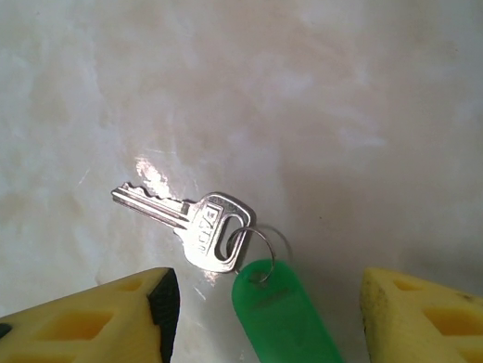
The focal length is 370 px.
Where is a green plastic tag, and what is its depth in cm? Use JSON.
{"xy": [277, 315], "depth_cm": 10.8}
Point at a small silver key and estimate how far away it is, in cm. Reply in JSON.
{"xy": [198, 222], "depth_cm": 12.2}
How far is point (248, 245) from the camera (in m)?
0.118
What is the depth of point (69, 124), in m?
0.140
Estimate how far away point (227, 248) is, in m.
0.119
